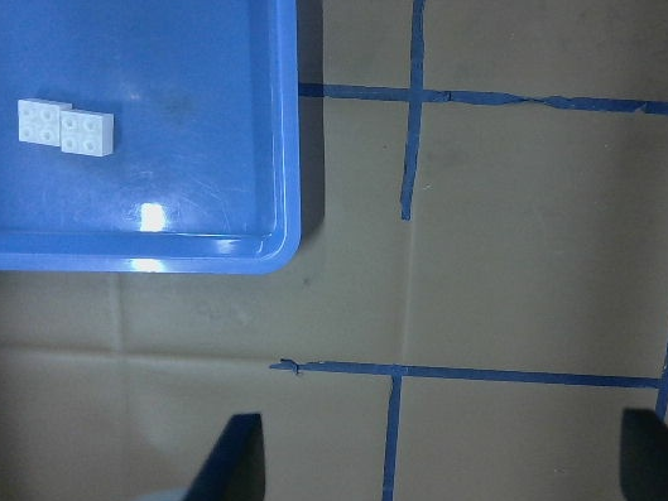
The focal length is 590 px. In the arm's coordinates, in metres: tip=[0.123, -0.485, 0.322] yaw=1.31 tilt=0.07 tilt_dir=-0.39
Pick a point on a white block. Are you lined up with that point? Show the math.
White block: at (85, 129)
Going straight down, the gripper lands at: (414, 211)
Offset right in the picture ≈ -0.252 m
Offset up in the picture ≈ 0.072 m
Picture right, in the arm's axes = (cos(yaw), sin(yaw)) = (cos(1.31), sin(1.31)) = (0.258, 0.966)
Picture up, in the arm's axes = (-sin(yaw), cos(yaw)) = (-0.966, 0.258)
Move = offset right · picture right + offset up · picture up = -0.252 · (0.258, 0.966) + 0.072 · (-0.966, 0.258) = (-0.135, -0.225) m
Target = tip + move = (0.123, -0.485) + (-0.135, -0.225) = (-0.012, -0.710) m
Length of the move = √((-0.135)² + (-0.225)²) = 0.262 m
Lined up (within 0.02 m)? 0.262 ≥ 0.02, so no
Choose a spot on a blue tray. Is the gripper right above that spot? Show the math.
Blue tray: at (153, 19)
Going straight down, the gripper lands at: (414, 211)
Offset right in the picture ≈ -0.197 m
Offset up in the picture ≈ 0.154 m
Picture right, in the arm's axes = (cos(yaw), sin(yaw)) = (cos(1.31), sin(1.31)) = (0.258, 0.966)
Picture up, in the arm's axes = (-sin(yaw), cos(yaw)) = (-0.966, 0.258)
Move = offset right · picture right + offset up · picture up = -0.197 · (0.258, 0.966) + 0.154 · (-0.966, 0.258) = (-0.200, -0.151) m
Target = tip + move = (0.123, -0.485) + (-0.200, -0.151) = (-0.077, -0.636) m
Length of the move = √((-0.200)² + (-0.151)²) = 0.251 m
Lined up (within 0.02 m)? 0.251 ≥ 0.02, so no
